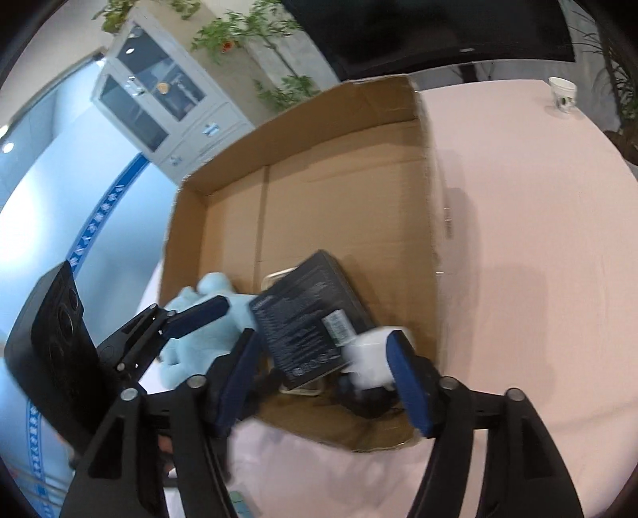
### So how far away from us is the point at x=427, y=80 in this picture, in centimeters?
77.8cm

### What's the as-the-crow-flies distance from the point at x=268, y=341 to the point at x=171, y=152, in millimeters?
1418mm

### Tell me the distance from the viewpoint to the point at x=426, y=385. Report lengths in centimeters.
7.4cm

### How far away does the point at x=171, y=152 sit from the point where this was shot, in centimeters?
111.9cm

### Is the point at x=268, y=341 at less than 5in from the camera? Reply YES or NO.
NO

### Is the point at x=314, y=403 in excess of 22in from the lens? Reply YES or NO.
NO

